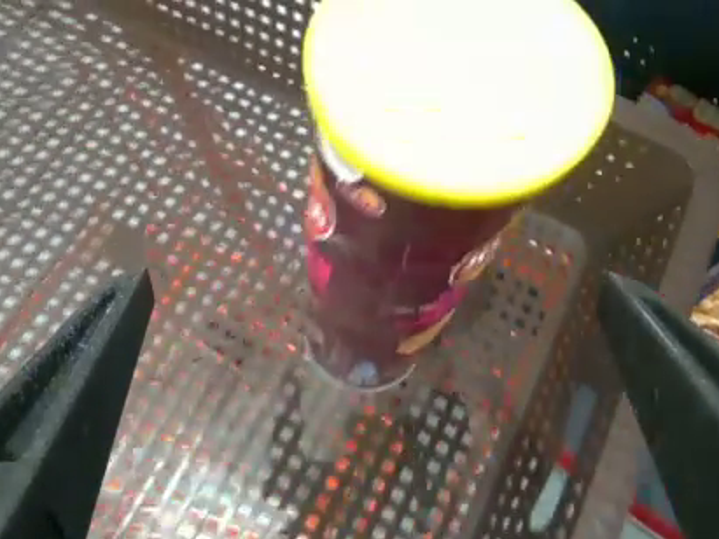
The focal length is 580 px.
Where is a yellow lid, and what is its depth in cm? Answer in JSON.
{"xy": [459, 86], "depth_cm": 12.0}
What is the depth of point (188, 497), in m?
0.279
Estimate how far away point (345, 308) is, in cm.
19.8
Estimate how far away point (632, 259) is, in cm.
29.2
